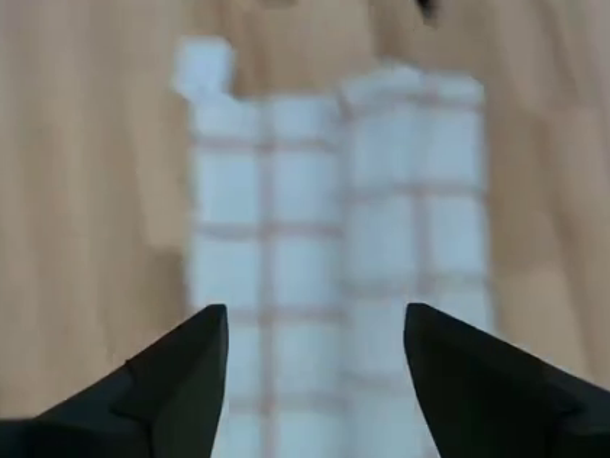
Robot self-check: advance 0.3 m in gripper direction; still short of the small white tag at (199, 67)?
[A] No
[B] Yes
[A]
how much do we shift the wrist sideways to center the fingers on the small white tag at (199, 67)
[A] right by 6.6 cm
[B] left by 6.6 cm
[B]
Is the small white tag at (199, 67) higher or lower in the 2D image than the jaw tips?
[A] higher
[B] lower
[A]
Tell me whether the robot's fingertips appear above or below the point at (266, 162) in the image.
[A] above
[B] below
[B]
